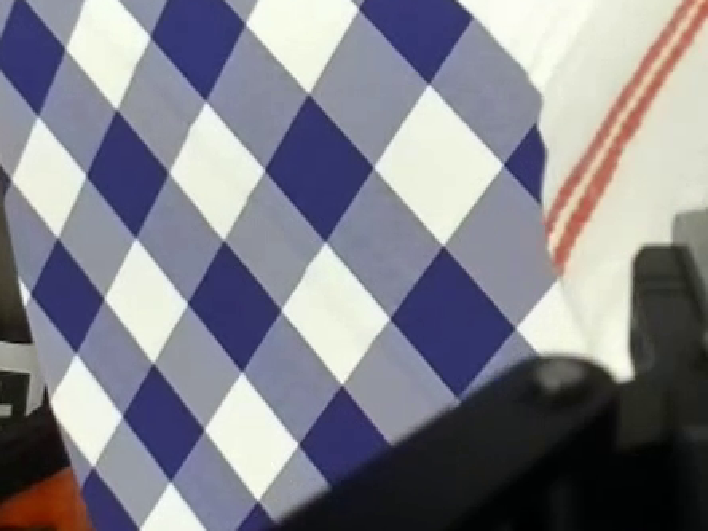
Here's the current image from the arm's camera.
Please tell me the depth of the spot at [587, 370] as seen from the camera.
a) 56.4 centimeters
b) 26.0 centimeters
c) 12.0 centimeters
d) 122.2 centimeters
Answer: c) 12.0 centimeters
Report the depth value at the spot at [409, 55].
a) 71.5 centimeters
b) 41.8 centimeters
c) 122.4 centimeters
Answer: b) 41.8 centimeters
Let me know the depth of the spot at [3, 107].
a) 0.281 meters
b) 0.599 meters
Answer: b) 0.599 meters
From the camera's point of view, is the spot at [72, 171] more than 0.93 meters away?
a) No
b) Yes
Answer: a) No
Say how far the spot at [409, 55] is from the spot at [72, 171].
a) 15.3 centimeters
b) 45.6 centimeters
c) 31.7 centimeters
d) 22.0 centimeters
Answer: d) 22.0 centimeters
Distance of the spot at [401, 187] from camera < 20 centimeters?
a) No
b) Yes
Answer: a) No
